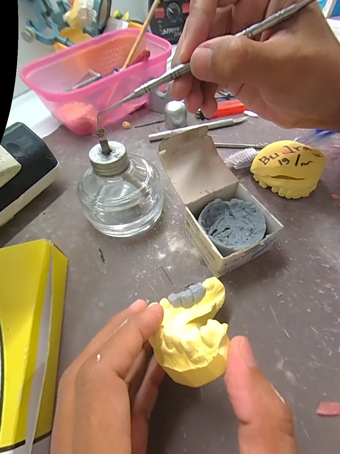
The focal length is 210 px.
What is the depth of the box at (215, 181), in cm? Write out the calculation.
Edge pixels: (170, 135), (253, 259)
Physical span ≈ 12.2 cm
Span in pixels = √((253 − 170)² + (259 − 135)²) = 149 px
Depth = focal length × physical span ÷ span in pixels = 210 × 12.2 ÷ 149 = 17.2 cm
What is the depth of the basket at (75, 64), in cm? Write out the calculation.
Edge pixels: (40, 99), (171, 45)
Physical span ≈ 21.1 cm
Span in pixels = √((171 − 40)² + (99 − 45)²) = 142 px
Depth = focal length × physical span ÷ span in pixels = 210 × 21.1 ÷ 142 = 31.2 cm
